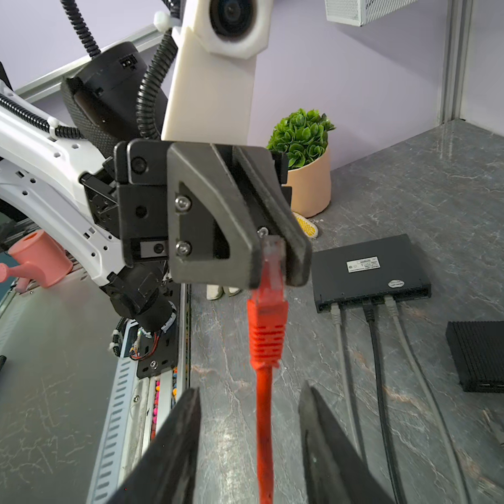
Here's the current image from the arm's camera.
Operator: For the slowest grab of the switch near (371, 271), should the gripper parked at the left or right edge of the picture be used?
Robot: left
Operator: Which side of the red plug near (266, 313), right or left in the camera view, faces away from the switch near (371, 271)?
Robot: left
Operator: Flicking between left and right images of a stereo camera here, which would appear to jump less: the switch near (371, 271) or the red plug near (266, 313)?
Robot: the switch
